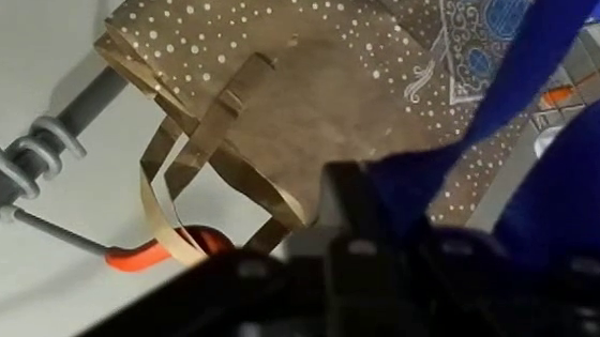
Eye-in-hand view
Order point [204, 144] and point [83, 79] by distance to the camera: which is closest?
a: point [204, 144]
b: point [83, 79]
a
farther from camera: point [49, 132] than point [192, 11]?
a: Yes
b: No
a
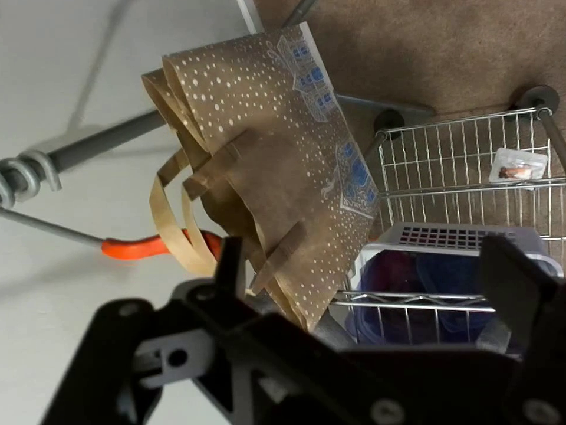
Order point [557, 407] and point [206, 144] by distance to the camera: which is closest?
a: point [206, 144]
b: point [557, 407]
b
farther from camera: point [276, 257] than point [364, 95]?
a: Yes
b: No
b
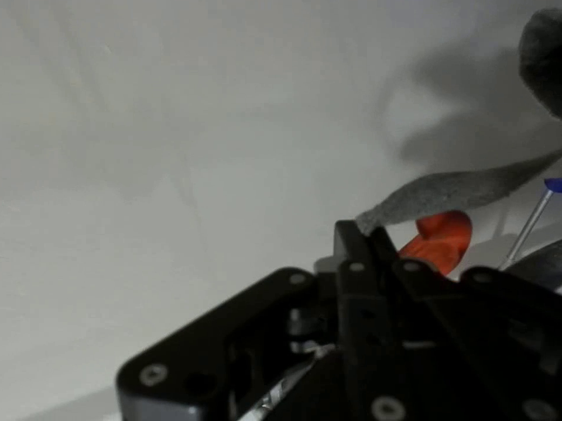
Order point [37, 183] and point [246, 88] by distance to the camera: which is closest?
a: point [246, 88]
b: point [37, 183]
b
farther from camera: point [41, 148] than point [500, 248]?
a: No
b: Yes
a
